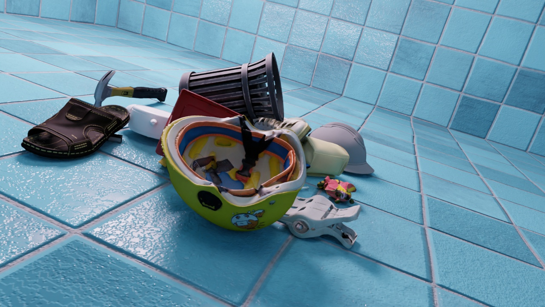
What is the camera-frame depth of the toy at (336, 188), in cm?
90.0
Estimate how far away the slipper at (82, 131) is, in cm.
80.2
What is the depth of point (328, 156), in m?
0.986
